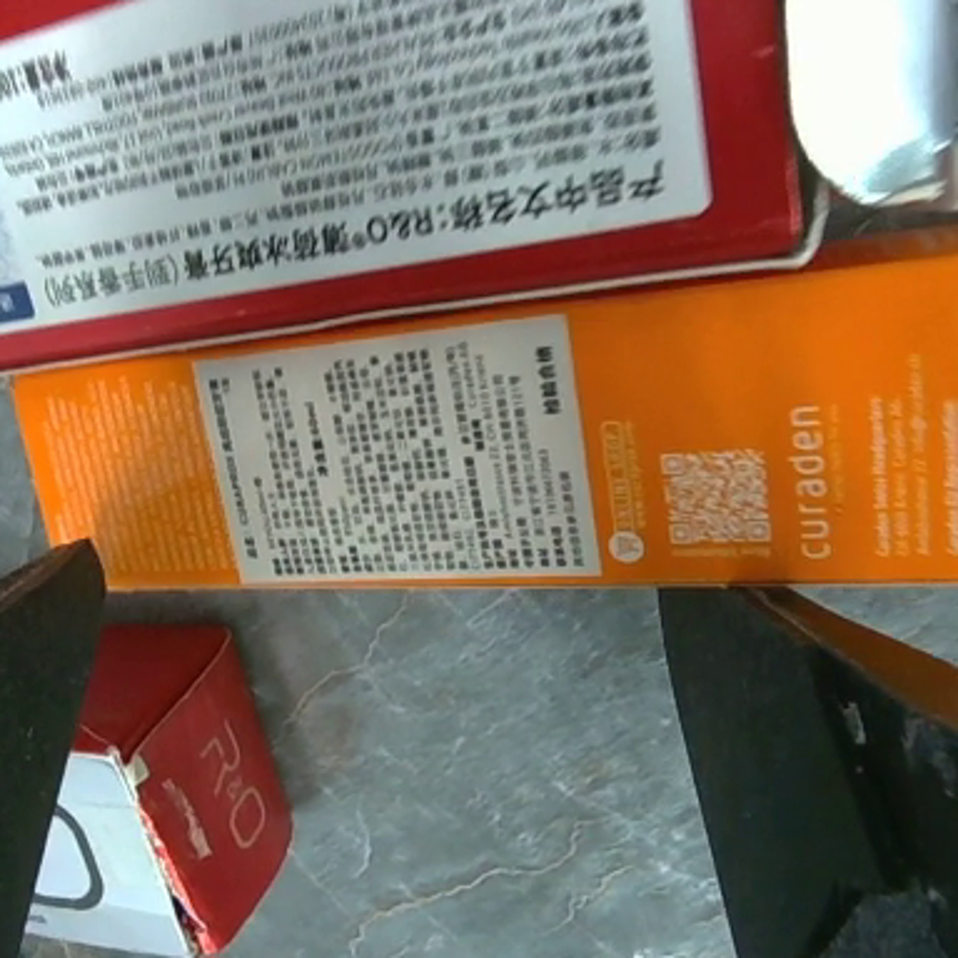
Is a leftward sweep from the image centre the one that risks meeting the orange toothpaste carton at 936,402?
no
Where should a highlight box go to cover the orange toothpaste carton at 936,402, right or left?
right
